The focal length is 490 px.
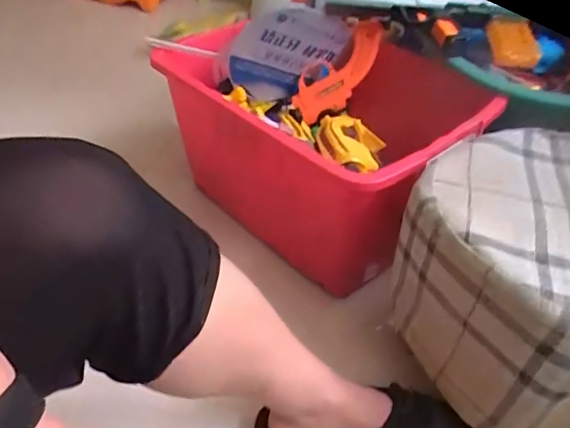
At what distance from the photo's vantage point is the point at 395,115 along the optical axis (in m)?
0.77

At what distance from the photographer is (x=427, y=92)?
0.70 metres

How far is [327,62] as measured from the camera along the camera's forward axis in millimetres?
786

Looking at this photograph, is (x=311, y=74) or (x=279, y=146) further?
(x=311, y=74)

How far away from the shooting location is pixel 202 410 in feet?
2.06

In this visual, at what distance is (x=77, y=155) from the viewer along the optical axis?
0.943 ft

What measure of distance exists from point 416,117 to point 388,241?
22.8 cm

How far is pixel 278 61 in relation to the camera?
2.529ft

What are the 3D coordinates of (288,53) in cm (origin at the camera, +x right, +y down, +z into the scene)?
(0.5, -25.0, 75.8)

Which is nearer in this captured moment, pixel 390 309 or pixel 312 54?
pixel 390 309

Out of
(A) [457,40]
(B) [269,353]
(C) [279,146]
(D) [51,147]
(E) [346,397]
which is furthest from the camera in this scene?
(A) [457,40]

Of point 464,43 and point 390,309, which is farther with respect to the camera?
point 464,43

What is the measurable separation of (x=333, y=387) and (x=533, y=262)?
237mm

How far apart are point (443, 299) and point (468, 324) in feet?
0.11

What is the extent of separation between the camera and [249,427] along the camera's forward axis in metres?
0.60

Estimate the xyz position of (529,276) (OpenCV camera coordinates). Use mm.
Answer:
(207, 53, 414)

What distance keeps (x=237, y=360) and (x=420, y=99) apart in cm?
48.6

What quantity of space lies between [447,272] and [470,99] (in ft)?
1.02

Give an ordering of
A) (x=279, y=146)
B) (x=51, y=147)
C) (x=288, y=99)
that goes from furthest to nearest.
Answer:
(x=288, y=99), (x=279, y=146), (x=51, y=147)

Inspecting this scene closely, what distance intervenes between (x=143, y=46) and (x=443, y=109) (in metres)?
1.23

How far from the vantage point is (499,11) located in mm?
713

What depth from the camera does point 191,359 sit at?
40.4 cm

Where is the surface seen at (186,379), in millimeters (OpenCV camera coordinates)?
(-84, 141, 416)
